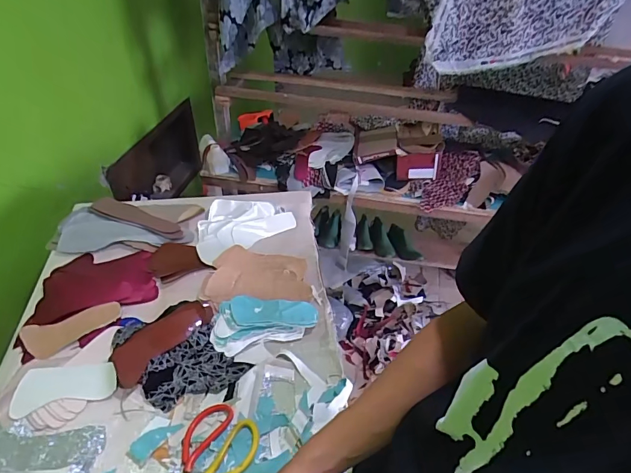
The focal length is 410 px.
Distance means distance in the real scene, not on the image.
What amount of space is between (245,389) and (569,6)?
3.765 feet

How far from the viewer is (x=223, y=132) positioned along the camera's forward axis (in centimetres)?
150.0

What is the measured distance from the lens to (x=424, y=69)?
1.331 metres

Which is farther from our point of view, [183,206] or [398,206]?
[398,206]

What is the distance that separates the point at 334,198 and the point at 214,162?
42.6 centimetres

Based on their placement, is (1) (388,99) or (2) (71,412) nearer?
(2) (71,412)

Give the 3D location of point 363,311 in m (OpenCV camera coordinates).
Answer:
(0.208, 0.326, 1.762)

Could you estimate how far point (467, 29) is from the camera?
1059 mm

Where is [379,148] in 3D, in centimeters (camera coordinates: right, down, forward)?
(22.2, -30.6, 141.6)

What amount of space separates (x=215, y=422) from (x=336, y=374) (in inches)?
8.76

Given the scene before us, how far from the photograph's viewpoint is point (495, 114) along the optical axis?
54.44 inches

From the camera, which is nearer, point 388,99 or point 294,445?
point 294,445

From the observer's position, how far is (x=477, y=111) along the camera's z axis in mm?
1398

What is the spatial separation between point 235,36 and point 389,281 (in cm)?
125.6

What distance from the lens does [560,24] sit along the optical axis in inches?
40.16

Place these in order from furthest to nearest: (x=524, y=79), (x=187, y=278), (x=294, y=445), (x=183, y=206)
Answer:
(x=524, y=79)
(x=183, y=206)
(x=187, y=278)
(x=294, y=445)

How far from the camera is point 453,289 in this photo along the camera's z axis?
1.914 metres

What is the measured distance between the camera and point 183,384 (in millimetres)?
699

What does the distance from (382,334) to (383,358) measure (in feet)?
0.368

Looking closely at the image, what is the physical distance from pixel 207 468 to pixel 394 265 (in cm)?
149.0

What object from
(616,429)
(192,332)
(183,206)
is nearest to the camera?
(616,429)

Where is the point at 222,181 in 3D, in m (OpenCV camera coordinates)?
(-0.325, -0.192, 1.416)

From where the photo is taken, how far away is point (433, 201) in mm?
1318
